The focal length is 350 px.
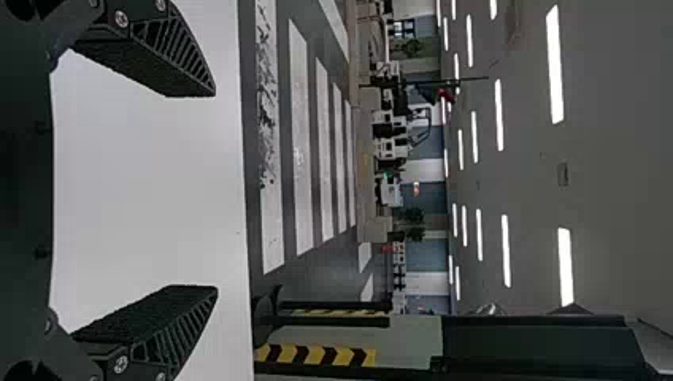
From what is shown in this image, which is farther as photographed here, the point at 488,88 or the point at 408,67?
the point at 408,67

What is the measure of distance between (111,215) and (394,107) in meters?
10.057

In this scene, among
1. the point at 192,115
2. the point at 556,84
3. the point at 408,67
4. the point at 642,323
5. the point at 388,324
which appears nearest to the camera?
the point at 192,115

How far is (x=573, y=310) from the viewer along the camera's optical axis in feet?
5.116

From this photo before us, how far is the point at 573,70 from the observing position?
339.3cm

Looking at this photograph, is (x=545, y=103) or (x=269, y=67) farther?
(x=545, y=103)

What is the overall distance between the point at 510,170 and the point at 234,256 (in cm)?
594.4

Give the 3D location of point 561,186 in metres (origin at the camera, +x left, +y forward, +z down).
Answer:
(-2.396, 3.744, -0.027)

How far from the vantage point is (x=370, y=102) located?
6878mm

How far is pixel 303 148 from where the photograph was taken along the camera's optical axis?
3569 millimetres

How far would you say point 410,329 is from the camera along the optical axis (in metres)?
2.621

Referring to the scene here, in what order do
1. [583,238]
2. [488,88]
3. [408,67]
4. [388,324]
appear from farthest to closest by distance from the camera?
[408,67]
[488,88]
[583,238]
[388,324]

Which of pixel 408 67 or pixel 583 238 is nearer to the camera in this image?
pixel 583 238

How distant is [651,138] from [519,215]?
122.43 inches

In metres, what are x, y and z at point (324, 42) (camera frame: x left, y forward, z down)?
(0.232, 4.614, -1.973)

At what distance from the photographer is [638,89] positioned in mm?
2454

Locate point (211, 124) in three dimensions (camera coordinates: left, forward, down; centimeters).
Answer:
(20.9, 55.4, -10.4)

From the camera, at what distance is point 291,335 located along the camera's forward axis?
8.133 ft

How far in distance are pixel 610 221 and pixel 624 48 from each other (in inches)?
54.12

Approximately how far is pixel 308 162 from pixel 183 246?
3.271 m

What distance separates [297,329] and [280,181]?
1.161 meters

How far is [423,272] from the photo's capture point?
1274.0 cm

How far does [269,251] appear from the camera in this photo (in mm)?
2593
